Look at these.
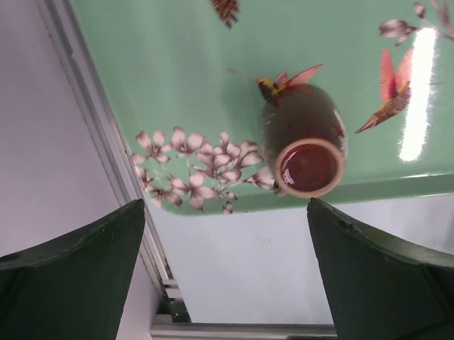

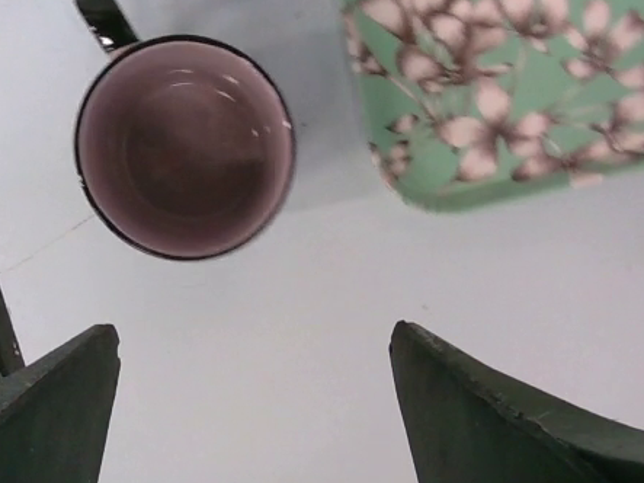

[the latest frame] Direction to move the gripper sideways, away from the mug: right.
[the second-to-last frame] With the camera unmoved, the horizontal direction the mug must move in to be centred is left.
